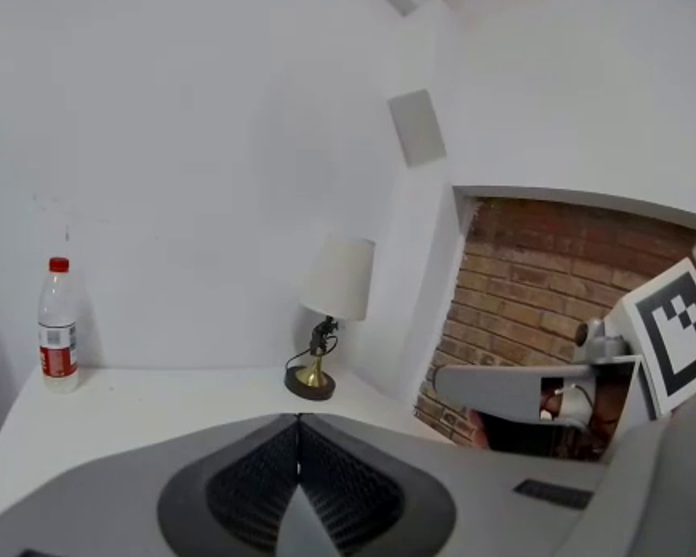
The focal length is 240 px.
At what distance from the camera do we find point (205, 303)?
467 mm

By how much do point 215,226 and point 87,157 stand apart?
0.955 ft

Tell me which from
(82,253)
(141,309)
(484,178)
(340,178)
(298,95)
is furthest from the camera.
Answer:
(484,178)

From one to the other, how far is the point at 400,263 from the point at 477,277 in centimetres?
28.8

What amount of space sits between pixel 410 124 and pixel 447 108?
0.137 meters

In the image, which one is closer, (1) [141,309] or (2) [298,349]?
(1) [141,309]

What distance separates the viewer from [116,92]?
0.256 meters

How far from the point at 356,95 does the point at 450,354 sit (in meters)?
0.911

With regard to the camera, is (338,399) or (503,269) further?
(503,269)

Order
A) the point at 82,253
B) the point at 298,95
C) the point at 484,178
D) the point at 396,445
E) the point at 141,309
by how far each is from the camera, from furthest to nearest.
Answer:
1. the point at 484,178
2. the point at 298,95
3. the point at 141,309
4. the point at 82,253
5. the point at 396,445

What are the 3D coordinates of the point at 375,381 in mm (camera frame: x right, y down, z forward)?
(101, 351, 796)

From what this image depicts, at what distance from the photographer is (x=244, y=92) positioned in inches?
16.95

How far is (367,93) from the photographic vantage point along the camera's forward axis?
0.673 m

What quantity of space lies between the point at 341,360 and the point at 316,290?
15.02 inches

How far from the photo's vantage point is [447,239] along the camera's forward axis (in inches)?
32.28

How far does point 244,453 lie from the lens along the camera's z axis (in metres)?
0.061

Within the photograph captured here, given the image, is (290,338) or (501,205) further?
(501,205)

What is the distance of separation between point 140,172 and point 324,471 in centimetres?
53.2

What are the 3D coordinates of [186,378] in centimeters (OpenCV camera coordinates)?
(-34.5, 22.1, 42.4)

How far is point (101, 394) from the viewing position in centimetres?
26.1

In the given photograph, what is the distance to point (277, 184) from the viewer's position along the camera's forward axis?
0.535m

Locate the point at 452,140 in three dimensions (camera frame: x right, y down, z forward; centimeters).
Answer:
(36.2, -46.1, 75.0)

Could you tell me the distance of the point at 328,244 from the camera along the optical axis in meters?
0.525
